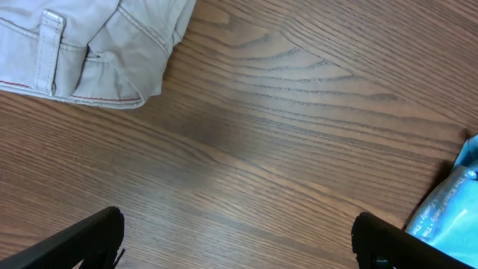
How big is the sideways gap from the hand to the blue cloth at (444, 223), and which way? Answer in a sentence.
Answer:
For the fingers to line up with the blue cloth, the hand should shift 22.4 centimeters right.
Robot, how far forward along the gripper's axis is the blue cloth from your fingertips? Answer in a sentence.
Answer:
In the pointing direction, the distance still to close between the jaws and the blue cloth is 12.4 centimeters.
Please tell me how far I should go up or down in the tool frame to center on the blue cloth. Answer in a sentence.
Answer:
In the eye-in-hand camera, the up/down gap between the gripper's aim and the blue cloth is 13.0 centimeters down.
